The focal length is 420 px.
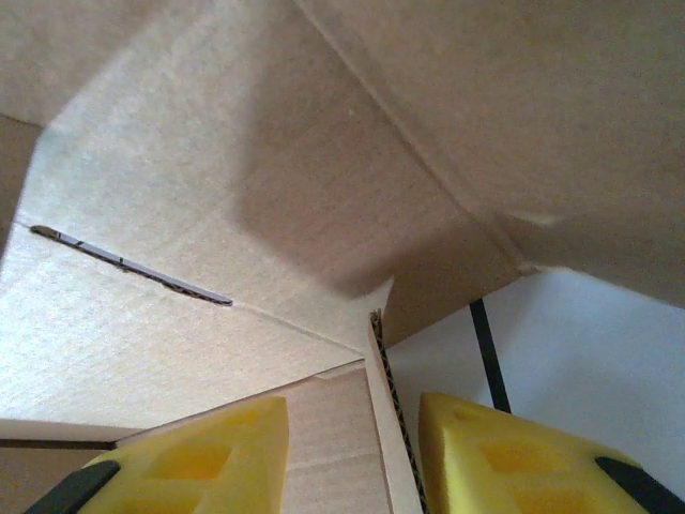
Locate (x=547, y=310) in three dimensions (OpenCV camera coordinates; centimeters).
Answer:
(5.2, 1.2, 10.7)

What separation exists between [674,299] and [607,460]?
5.1 cm

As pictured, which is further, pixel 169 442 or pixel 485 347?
pixel 485 347

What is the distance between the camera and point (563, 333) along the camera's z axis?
103mm

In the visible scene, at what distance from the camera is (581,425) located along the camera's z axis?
0.313ft

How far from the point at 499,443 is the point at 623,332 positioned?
4.9cm

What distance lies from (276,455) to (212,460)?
0.01 meters

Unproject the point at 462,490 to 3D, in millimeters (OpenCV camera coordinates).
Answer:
(17, 33, 61)

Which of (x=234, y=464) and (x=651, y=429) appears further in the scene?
(x=651, y=429)

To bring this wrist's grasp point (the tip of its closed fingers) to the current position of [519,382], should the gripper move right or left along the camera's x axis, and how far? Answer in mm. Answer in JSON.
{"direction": "right", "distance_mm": 43}

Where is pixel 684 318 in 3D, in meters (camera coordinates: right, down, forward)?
(0.074, 0.012, 0.091)

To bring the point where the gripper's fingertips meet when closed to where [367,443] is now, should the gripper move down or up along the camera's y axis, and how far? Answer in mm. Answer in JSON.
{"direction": "down", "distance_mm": 19}

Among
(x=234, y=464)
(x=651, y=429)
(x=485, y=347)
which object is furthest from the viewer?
(x=485, y=347)

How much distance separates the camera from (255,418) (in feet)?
0.26

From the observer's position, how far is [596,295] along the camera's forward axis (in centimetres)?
10.2

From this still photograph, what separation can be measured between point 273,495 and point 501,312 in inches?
2.84

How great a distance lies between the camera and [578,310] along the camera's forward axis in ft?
0.34

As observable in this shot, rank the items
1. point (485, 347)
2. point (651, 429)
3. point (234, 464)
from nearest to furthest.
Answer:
point (234, 464), point (651, 429), point (485, 347)

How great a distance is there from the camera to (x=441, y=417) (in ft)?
0.25

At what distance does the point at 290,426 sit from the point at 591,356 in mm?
93

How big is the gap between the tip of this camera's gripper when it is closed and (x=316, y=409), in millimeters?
49

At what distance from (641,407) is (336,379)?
8.2 centimetres

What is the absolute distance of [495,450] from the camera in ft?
0.23

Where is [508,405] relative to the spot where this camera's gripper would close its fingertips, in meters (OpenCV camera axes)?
(0.040, 0.002, 0.012)

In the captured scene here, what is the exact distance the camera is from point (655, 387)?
9.0 centimetres

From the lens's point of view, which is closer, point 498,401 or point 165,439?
point 165,439

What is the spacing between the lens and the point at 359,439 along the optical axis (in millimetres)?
126
